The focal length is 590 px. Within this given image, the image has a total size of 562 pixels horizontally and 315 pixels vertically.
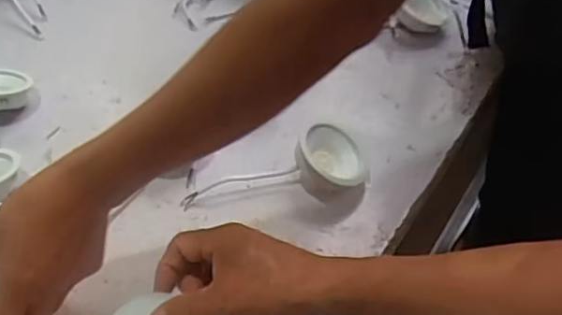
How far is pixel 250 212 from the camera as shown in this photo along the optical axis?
0.523m

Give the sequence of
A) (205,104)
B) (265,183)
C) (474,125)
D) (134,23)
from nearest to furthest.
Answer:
(205,104)
(265,183)
(474,125)
(134,23)

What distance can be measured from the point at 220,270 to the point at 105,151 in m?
0.107

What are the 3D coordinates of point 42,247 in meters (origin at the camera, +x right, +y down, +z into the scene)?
(-0.155, 0.059, 0.383)

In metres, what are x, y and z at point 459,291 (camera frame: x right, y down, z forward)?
(0.115, 0.086, 0.377)

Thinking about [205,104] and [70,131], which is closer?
[205,104]

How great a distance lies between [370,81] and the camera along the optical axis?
0.640 metres

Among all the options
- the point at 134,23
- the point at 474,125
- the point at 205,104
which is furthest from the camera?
the point at 134,23

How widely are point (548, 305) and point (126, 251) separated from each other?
0.323 m

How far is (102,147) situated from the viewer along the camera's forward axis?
14.86 inches

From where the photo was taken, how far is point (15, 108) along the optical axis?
0.605 metres

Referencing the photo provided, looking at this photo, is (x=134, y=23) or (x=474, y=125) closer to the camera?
(x=474, y=125)

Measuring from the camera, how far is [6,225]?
0.384m

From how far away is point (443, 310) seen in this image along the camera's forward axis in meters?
0.380

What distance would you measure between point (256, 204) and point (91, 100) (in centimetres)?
23.0

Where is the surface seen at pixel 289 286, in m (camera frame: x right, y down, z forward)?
(0.006, 0.084, 0.378)

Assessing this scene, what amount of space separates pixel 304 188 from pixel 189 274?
0.515ft

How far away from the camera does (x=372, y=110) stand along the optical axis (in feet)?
2.014

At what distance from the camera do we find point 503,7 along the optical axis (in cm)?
52.2

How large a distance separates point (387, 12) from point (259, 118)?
0.341ft

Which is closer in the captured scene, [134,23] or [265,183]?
[265,183]

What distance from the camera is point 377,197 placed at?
0.539 metres

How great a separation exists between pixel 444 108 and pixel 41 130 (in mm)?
413
